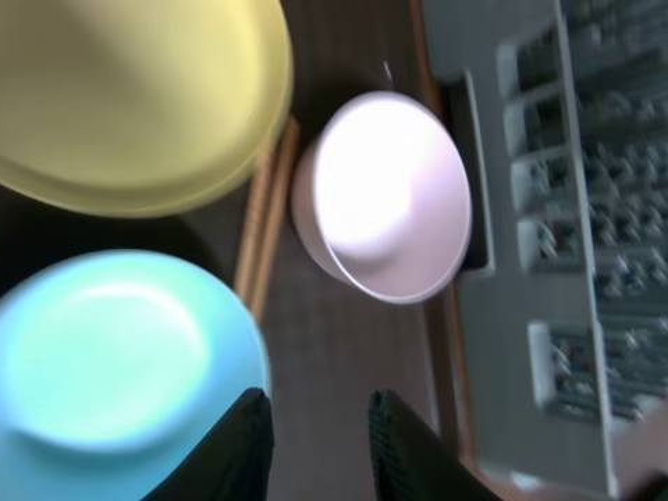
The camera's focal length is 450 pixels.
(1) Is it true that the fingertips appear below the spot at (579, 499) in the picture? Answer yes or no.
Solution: no
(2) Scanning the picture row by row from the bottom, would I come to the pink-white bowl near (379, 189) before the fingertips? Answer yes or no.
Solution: no
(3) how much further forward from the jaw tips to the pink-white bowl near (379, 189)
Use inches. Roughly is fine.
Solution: 9 in
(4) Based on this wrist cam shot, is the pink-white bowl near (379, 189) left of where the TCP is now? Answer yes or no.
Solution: no
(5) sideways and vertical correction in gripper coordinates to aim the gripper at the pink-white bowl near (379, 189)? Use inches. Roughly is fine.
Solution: 2 in to the right; 1 in down
